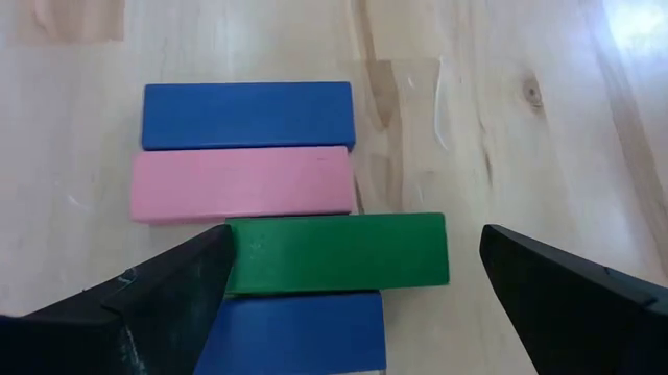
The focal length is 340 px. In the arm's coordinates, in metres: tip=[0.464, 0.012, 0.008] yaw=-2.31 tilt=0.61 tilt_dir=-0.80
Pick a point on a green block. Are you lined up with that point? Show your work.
Green block: at (358, 251)
Spot straight below the gripper: (363, 243)
Gap right in the picture ~ -0.001 m
Gap up in the picture ~ -0.002 m
Picture right, in the arm's axes = (cos(yaw), sin(yaw)) = (cos(-2.31), sin(-2.31)) = (-0.674, -0.739)
Picture up, in the arm's axes = (-sin(yaw), cos(yaw)) = (0.739, -0.674)
Move = gap right * picture right + gap up * picture up = -0.001 * (-0.674, -0.739) + (-0.002) * (0.739, -0.674) = (-0.001, 0.002) m
New position = tip + move = (0.464, 0.012) + (-0.001, 0.002) = (0.463, 0.014) m
Distance to move = sqrt((-0.001)**2 + 0.002**2) = 0.002 m
Lined up (within 0.02 m)? 0.002 < 0.02, so yes
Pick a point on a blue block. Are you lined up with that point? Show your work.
Blue block: at (290, 114)
Spot straight below the gripper: (363, 243)
Gap right in the picture ~ -0.024 m
Gap up in the picture ~ 0.046 m
Picture right, in the arm's axes = (cos(yaw), sin(yaw)) = (cos(-2.31), sin(-2.31)) = (-0.674, -0.739)
Picture up, in the arm's axes = (-sin(yaw), cos(yaw)) = (0.739, -0.674)
Move = gap right * picture right + gap up * picture up = -0.024 * (-0.674, -0.739) + 0.046 * (0.739, -0.674) = (0.050, -0.013) m
New position = tip + move = (0.464, 0.012) + (0.050, -0.013) = (0.514, -0.001) m
Distance to move = sqrt(0.050**2 + (-0.013)**2) = 0.052 m
Lined up (within 0.02 m)? 0.052 >= 0.02, so no
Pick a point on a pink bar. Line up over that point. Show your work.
Pink bar: at (195, 186)
Spot straight below the gripper: (363, 243)
Gap right in the picture ~ -0.055 m
Gap up in the picture ~ 0.019 m
Picture right, in the arm's axes = (cos(yaw), sin(yaw)) = (cos(-2.31), sin(-2.31)) = (-0.674, -0.739)
Picture up, in the arm's axes = (-sin(yaw), cos(yaw)) = (0.739, -0.674)
Move = gap right * picture right + gap up * picture up = -0.055 * (-0.674, -0.739) + 0.019 * (0.739, -0.674) = (0.051, 0.028) m
New position = tip + move = (0.464, 0.012) + (0.051, 0.028) = (0.515, 0.040) m
Distance to move = sqrt(0.051**2 + 0.028**2) = 0.058 m
Lined up already (within 0.02 m)? 0.058 >= 0.02, so no
